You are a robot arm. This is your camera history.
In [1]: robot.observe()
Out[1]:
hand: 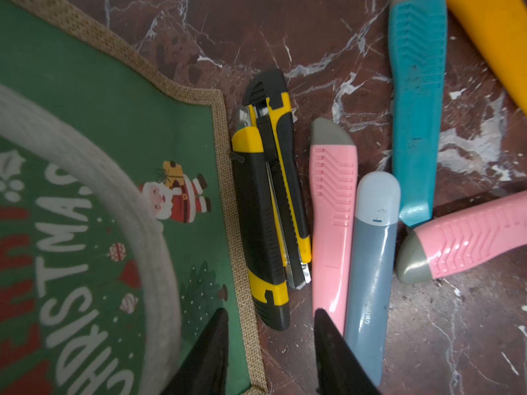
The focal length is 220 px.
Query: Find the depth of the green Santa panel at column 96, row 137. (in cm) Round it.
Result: 12
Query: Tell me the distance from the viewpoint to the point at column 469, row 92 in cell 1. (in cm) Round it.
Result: 14
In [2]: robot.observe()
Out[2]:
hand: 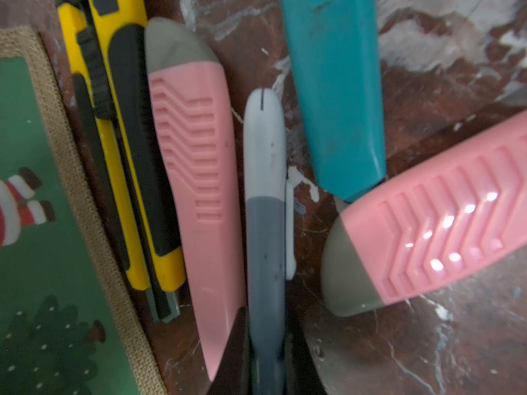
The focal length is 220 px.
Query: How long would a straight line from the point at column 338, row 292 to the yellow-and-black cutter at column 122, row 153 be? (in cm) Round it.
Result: 11
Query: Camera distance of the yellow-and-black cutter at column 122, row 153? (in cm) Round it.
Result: 10
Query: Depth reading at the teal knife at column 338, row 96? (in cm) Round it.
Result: 7
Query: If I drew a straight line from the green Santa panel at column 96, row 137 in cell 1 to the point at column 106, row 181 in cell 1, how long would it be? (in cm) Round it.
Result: 2
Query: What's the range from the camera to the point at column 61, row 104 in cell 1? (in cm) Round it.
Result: 10
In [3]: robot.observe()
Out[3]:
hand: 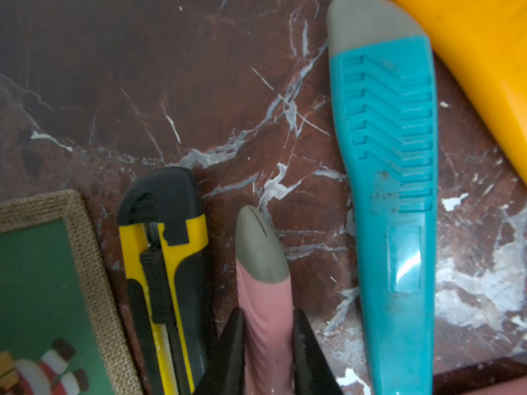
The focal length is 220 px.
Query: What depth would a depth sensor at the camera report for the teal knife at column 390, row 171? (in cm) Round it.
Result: 8
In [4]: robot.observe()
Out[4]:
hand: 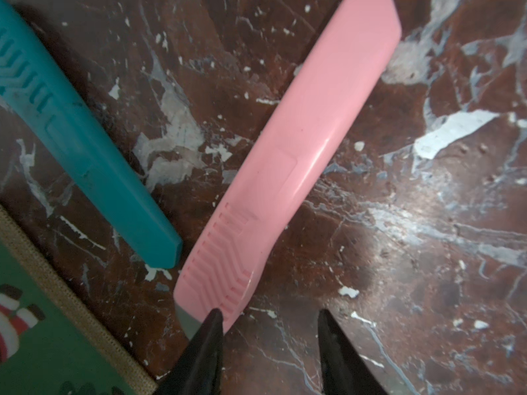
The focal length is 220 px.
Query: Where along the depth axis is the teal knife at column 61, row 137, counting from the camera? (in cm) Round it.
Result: 11
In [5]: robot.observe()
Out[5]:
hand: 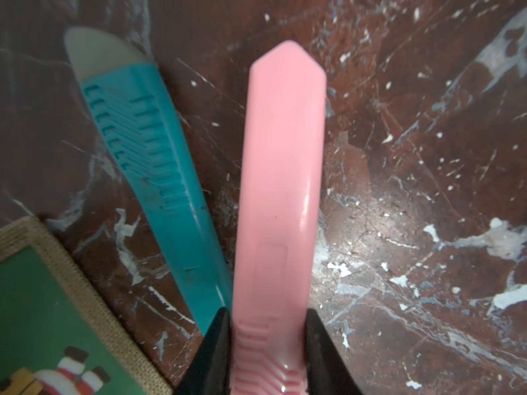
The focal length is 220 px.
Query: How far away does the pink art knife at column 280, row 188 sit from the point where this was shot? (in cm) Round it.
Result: 7
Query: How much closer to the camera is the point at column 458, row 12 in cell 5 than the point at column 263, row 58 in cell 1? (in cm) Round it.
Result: 10
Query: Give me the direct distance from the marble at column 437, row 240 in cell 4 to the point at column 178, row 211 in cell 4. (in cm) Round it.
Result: 12
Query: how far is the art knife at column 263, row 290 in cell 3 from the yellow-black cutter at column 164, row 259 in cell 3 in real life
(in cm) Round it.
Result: 5
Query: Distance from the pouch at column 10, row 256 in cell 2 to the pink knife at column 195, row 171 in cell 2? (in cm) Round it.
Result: 11
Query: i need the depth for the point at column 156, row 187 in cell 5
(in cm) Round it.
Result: 10
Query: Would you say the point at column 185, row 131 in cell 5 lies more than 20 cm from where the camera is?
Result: no
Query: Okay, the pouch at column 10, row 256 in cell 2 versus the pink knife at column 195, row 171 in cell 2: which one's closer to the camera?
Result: pink knife
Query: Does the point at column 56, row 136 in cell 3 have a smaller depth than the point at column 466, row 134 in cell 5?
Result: no
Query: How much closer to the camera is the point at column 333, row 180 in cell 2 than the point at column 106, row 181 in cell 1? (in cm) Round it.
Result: 5
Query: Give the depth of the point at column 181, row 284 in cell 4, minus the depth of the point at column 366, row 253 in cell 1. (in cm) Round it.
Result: -5
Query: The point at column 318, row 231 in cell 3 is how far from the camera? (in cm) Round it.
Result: 10
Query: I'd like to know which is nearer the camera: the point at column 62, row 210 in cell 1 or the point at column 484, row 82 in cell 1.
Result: point at column 62, row 210 in cell 1
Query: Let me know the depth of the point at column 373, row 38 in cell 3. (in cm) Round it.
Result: 7
